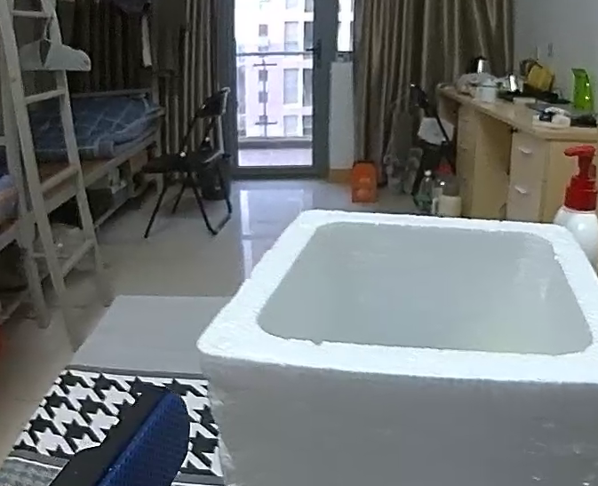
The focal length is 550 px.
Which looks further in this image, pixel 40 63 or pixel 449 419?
pixel 40 63

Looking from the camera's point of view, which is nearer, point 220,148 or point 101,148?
point 101,148

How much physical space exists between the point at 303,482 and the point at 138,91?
3867mm

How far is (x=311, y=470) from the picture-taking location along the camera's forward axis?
0.718ft

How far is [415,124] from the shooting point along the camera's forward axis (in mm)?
3502

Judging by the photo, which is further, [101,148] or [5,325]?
[101,148]

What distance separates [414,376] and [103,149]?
122.37 inches

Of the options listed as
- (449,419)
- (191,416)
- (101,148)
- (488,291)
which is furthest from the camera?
(101,148)

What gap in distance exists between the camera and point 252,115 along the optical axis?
163.01 inches

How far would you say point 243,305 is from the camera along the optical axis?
9.76 inches

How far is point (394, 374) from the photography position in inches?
7.53

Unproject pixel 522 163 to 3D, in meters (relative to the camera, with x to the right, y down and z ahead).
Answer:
(0.892, -0.321, 2.062)

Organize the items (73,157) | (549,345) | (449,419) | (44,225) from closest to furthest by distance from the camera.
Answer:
1. (449,419)
2. (549,345)
3. (44,225)
4. (73,157)

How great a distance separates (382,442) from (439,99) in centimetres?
371.3

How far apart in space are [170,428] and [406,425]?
4.63 inches

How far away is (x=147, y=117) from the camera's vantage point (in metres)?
3.483

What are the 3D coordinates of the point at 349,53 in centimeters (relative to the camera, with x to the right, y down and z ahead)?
(34.2, -140.0, 388.7)

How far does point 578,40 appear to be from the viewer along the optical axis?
2.549m

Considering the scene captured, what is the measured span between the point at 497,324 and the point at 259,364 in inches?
7.95

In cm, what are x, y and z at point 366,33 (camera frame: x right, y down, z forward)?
(43.8, -148.3, 366.2)

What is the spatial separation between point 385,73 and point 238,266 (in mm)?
1935

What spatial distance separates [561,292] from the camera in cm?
27.0

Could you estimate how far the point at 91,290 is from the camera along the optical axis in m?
2.370
